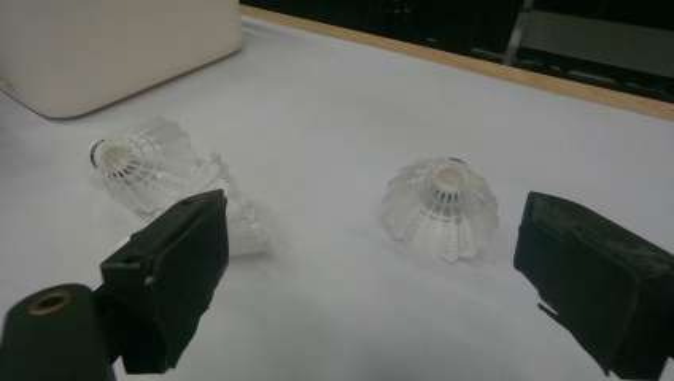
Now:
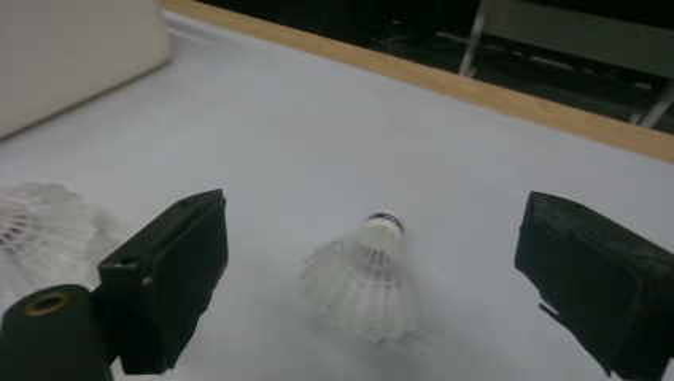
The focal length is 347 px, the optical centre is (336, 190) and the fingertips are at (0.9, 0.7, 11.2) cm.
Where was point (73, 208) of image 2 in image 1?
[180, 148]
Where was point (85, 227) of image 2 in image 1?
[188, 165]
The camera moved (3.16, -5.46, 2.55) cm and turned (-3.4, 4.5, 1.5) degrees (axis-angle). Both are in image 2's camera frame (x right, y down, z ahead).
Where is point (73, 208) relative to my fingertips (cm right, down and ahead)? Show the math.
Same point in image 1: (180, 148)
Lens distortion: small
Without the rotation = (180, 148) rotated by (3.4, -4.5, -1.5) degrees = (143, 129)
Shift in y = 129 - 208 = -79 px
Pixels from centre = 129 - 190 = -61 px
Depth = (focal length * move down - pixels from centre * move ahead) / shift = (347 * (-5.46) - (-61) * 2.55) / (-79) = (-1894.62 - (-155.55)) / (-79) = -1739.07 / (-79) = 22.0 cm
Right of the camera: about -16.9 cm
Down from the camera: about 1.2 cm
Offset = (right, down, depth) - fingertips = (-16.9, 1.2, 22.0) - (0.9, 0.7, 11.2) = (-17.8, 0.5, 10.8) cm
Between the fingers? no
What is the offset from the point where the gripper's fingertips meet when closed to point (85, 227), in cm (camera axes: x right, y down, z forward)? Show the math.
Same point in image 1: (188, 165)
Lens distortion: small
Without the rotation = (188, 165) rotated by (3.4, -4.5, -1.5) degrees = (153, 147)
Shift in y = 147 - 227 = -80 px
Pixels from centre = 147 - 190 = -43 px
Depth = (focal length * move down - pixels from centre * move ahead) / shift = (347 * (-5.46) - (-43) * 2.55) / (-80) = (-1894.62 - (-109.65)) / (-80) = -1784.97 / (-80) = 22.3 cm
Right of the camera: about -16.4 cm
Down from the camera: about 2.4 cm
Offset = (right, down, depth) - fingertips = (-16.4, 2.4, 22.3) - (0.9, 0.7, 11.2) = (-17.3, 1.7, 11.1) cm
Between the fingers? no
